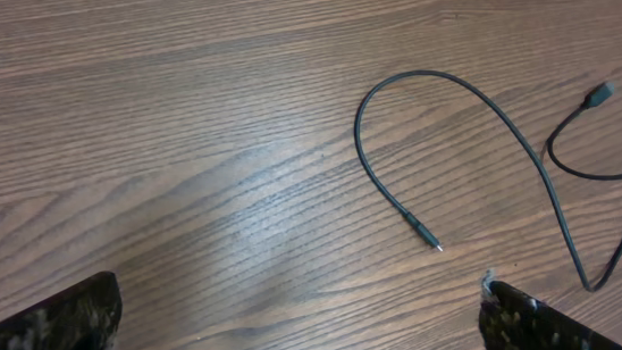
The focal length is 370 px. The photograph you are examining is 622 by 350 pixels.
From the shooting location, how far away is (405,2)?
0.348 meters

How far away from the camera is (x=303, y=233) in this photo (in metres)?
0.292

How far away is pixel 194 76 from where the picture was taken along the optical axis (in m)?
0.291

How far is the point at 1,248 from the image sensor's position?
243 millimetres

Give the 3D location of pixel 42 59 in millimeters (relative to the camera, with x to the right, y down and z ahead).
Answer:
(-199, -86, 267)

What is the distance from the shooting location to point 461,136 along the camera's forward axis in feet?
1.112

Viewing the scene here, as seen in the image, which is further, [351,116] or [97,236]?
[351,116]

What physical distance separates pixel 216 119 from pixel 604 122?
15.39 inches

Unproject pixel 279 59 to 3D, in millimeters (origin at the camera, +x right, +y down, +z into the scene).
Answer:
(-27, -98, 310)

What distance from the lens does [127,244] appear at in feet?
0.857

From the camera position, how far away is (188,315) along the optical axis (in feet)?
0.866

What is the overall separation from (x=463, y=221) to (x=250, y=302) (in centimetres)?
19.4

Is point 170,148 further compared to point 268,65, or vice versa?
point 268,65

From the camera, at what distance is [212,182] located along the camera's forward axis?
0.281 metres

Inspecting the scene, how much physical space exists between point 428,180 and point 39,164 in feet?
0.993

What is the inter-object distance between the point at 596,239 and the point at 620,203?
0.162 feet

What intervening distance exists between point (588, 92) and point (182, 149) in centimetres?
40.8

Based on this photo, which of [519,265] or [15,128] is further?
[519,265]

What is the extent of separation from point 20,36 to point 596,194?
20.51 inches

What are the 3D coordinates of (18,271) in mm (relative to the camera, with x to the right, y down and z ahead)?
(-196, 64, 243)

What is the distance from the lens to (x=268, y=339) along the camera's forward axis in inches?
10.78
